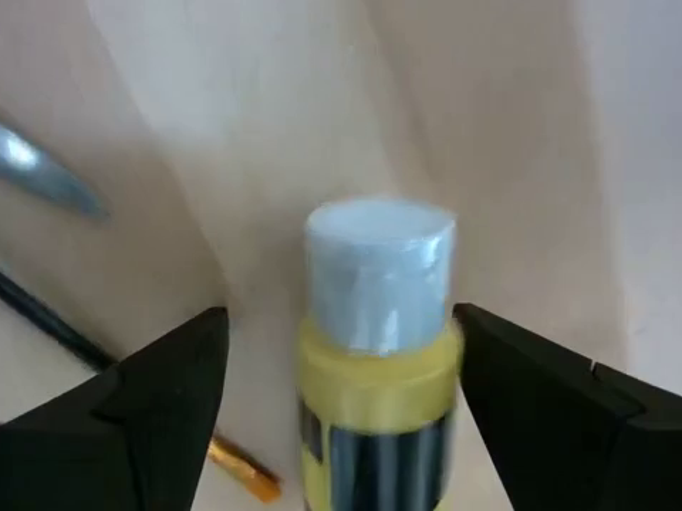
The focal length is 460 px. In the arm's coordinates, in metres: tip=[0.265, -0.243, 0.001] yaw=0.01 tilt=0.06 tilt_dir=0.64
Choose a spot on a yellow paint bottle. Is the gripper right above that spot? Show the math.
Yellow paint bottle: pixel (380, 361)
Going straight down, the gripper lands at: (351, 329)
Error right in the picture ≈ 0.004 m
Error up in the picture ≈ 0.003 m
Picture right, in the arm's axes = (cos(yaw), sin(yaw)) = (cos(0.01), sin(0.01)) = (1.000, 0.010)
Picture up, in the arm's axes = (-sin(yaw), cos(yaw)) = (-0.010, 1.000)
Move = error right · picture right + error up · picture up = 0.004 · (1.000, 0.010) + 0.003 · (-0.010, 1.000) = (0.004, 0.003) m
Target = tip + move = (0.265, -0.243) + (0.004, 0.003) = (0.269, -0.240) m
Length of the move = √(0.004² + 0.003²) = 0.005 m
Lined up (within 0.02 m)? 0.005 < 0.02, so yes
